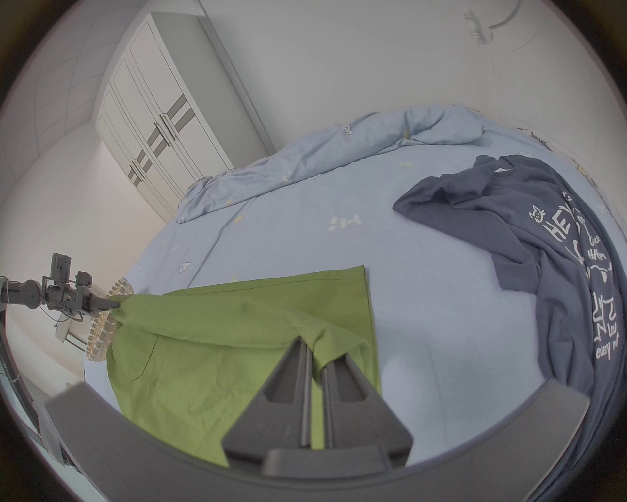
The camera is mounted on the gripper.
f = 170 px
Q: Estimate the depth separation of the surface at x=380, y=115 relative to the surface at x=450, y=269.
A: roughly 27.9 cm
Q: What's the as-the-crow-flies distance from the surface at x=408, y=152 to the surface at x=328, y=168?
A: roughly 22.2 cm
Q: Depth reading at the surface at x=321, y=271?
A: roughly 21.0 cm
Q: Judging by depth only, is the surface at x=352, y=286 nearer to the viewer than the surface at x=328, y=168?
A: yes
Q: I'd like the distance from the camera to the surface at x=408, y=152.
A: roughly 36.9 cm
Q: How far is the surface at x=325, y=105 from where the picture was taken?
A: roughly 103.3 cm
